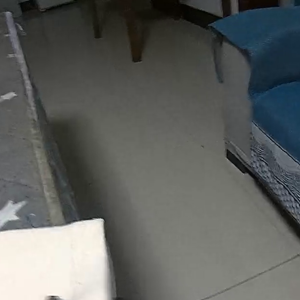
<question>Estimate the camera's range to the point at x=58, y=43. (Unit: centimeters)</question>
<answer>About 281.2cm</answer>
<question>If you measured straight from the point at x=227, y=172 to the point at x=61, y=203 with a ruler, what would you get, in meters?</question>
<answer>About 1.084m</answer>
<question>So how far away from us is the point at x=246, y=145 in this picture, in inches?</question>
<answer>About 44.0in</answer>
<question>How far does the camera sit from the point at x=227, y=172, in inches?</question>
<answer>About 49.5in</answer>
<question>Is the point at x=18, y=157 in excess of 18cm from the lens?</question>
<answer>Yes</answer>
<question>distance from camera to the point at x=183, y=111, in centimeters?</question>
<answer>About 164.6cm</answer>
